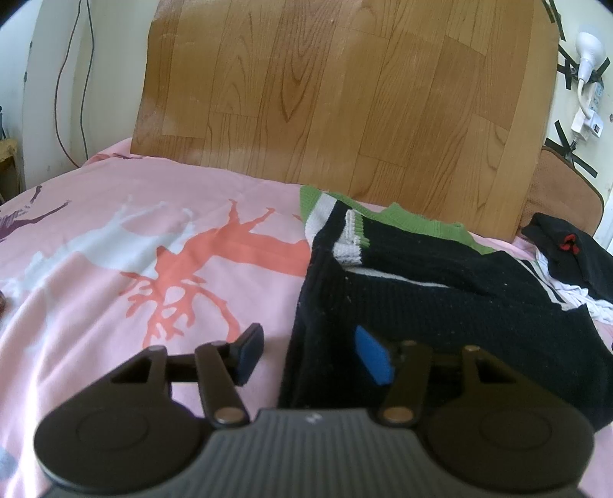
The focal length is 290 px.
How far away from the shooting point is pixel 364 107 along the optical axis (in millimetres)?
414

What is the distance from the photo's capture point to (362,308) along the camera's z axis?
0.668 feet

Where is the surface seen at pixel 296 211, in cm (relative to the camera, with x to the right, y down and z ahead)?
(-2.2, -6.7, 35.8)

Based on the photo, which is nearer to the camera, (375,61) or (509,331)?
(509,331)

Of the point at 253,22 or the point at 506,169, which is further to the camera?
the point at 506,169

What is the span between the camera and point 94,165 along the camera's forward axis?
1.153 feet

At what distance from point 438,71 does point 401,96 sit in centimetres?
8.5

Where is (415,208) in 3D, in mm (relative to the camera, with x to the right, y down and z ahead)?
(184, -101, 493)

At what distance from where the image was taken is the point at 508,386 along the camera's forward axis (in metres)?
0.061

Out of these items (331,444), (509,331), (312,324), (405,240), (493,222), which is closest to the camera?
(331,444)

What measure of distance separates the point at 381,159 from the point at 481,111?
21.6cm

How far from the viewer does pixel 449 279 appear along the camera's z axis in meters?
0.259

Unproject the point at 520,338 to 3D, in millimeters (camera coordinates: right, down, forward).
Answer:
(189, 68, 207)

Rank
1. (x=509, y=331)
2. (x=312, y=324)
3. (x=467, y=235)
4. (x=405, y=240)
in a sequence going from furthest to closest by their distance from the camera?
(x=467, y=235)
(x=405, y=240)
(x=509, y=331)
(x=312, y=324)

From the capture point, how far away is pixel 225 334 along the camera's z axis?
17.0 centimetres

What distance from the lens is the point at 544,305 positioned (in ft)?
0.862

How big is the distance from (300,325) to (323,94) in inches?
15.49

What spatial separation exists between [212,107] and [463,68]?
0.439 metres

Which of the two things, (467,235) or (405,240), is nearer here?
(405,240)

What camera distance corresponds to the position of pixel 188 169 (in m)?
0.412

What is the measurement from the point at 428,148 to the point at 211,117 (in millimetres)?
376

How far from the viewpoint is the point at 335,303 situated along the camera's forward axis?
19.5 centimetres

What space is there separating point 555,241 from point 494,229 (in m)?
0.141
